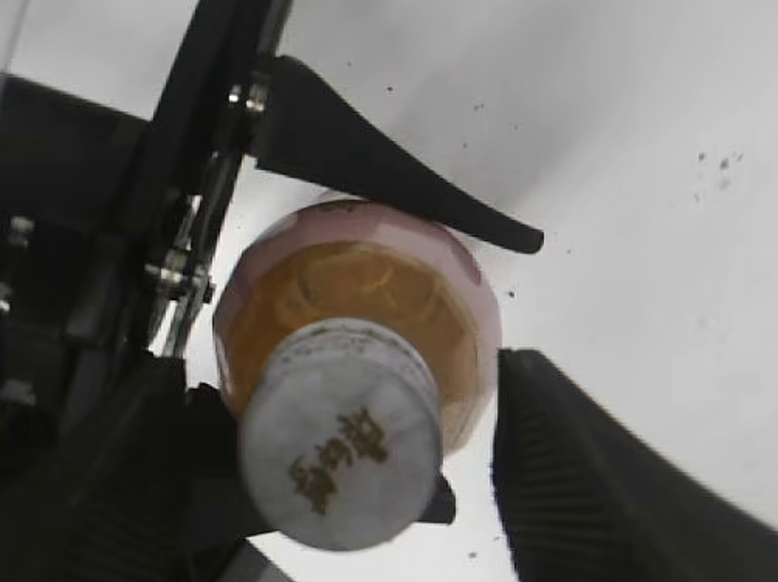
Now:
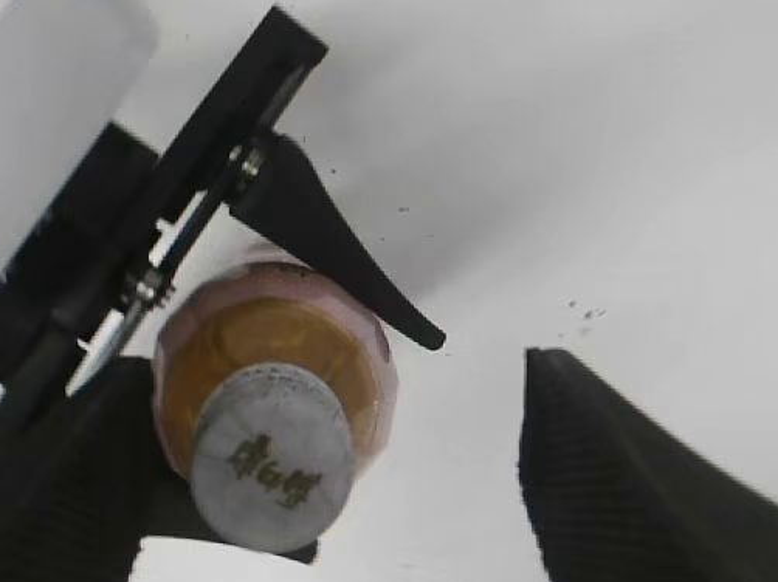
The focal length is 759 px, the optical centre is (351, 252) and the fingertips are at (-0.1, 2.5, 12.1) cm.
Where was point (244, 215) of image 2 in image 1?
[265, 161]
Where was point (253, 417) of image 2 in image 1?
[300, 396]
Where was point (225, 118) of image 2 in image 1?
[213, 57]
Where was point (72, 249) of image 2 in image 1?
[68, 256]
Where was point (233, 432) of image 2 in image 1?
[282, 416]
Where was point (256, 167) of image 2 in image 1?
[262, 103]
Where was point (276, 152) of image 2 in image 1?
[281, 79]
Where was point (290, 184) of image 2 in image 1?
[307, 112]
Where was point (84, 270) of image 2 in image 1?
[89, 273]
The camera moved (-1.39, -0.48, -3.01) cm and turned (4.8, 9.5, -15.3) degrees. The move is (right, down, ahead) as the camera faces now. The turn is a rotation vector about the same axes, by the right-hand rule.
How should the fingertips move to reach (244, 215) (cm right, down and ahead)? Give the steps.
Same point in image 1: (265, 161)
Lens distortion: small
Without the rotation = (265, 161) rotated by (-4.8, -9.5, 15.3) degrees = (156, 186)
Shift in x = 156 - 244 = -88 px
Pixels from centre = 156 - 351 = -195 px
Depth = (focal length * move right - pixels from centre * move ahead) / shift = (759 * (-1.39) - (-195) * (-3.01)) / (-88) = (-1055.01 - 586.95) / (-88) = -1641.96 / (-88) = 18.7 cm
Right of the camera = (x - centre x) * depth / focal length = (244 - 351) * 18.7 / 759 = -2.6 cm
Down from the camera = (y - centre y) * depth / focal length = (215 - 252) * 18.7 / 759 = -0.9 cm
Offset = (right, down, depth) - fingertips = (-2.6, -0.9, 18.7) - (-0.1, 2.5, 12.1) = (-2.5, -3.4, 6.6) cm
Between the fingers? no
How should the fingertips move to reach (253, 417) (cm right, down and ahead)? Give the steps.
Same point in image 1: (300, 396)
Lens distortion: small
Without the rotation = (300, 396) rotated by (-4.8, -9.5, 15.3) degrees = (123, 431)
Shift in x = 123 - 253 = -130 px
Pixels from centre = 123 - 351 = -228 px
Depth = (focal length * move right - pixels from centre * move ahead) / shift = (759 * (-1.39) - (-228) * (-3.01)) / (-130) = (-1055.01 - 686.28) / (-130) = -1741.29 / (-130) = 13.4 cm
Right of the camera = (x - centre x) * depth / focal length = (253 - 351) * 13.4 / 759 = -1.7 cm
Down from the camera = (y - centre y) * depth / focal length = (417 - 252) * 13.4 / 759 = 2.9 cm
Offset = (right, down, depth) - fingertips = (-1.7, 2.9, 13.4) - (-0.1, 2.5, 12.1) = (-1.6, 0.4, 1.3) cm
Between the fingers? maybe
